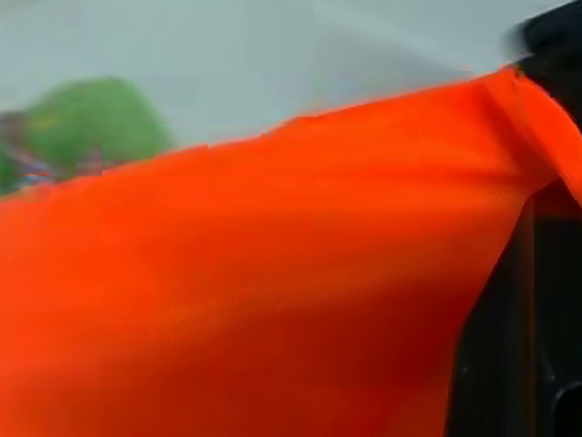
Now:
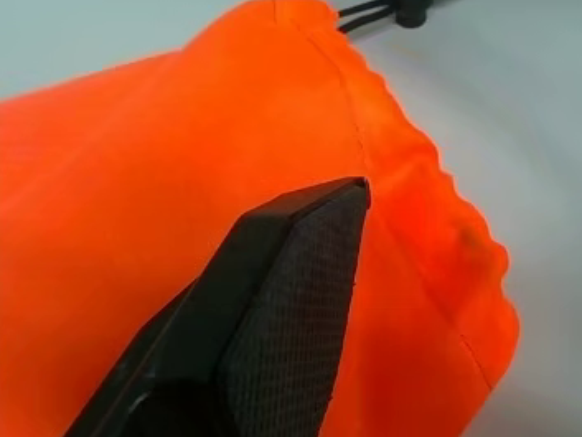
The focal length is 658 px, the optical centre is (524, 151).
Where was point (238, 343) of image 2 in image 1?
on the gripper
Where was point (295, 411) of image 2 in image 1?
on the gripper
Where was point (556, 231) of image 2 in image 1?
out of view
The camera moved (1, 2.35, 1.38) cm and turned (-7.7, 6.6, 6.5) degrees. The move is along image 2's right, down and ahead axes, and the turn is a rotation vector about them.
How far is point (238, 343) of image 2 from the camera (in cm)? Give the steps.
Match in image 1: it moves with the camera, so can't triangulate
Depth by eye ≈ 6.1 cm
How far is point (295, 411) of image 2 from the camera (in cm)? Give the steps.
Match in image 1: it moves with the camera, so can't triangulate
Depth by eye ≈ 7.2 cm
